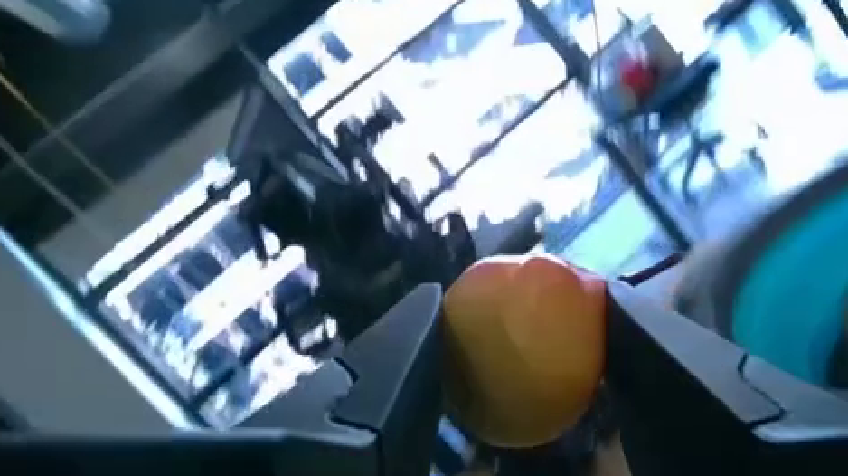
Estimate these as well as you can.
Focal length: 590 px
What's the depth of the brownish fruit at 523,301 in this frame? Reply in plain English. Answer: In this image, the depth of the brownish fruit at 523,301 is roughly 9.1 centimetres.
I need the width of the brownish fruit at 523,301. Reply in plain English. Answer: The physical width of the brownish fruit at 523,301 comes out to 2.5 centimetres.
